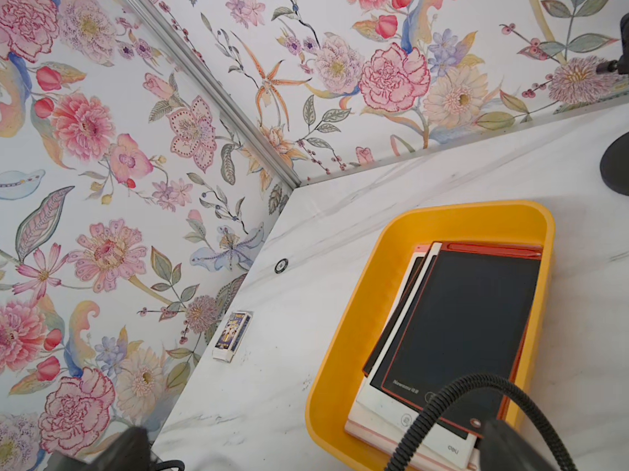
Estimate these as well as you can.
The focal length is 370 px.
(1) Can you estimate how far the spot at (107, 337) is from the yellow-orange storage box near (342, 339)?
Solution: 54.9 cm or so.
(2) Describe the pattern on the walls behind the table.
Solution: Colourful flowers and leaves on white
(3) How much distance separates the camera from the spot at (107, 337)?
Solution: Approximately 78.0 cm.
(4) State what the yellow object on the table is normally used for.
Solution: It is normally used for holding and organising items.
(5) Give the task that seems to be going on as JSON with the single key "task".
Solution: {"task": "moving flat tablet-like boards into or out of a tray"}
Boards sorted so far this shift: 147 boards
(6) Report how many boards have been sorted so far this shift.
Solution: 147 boards
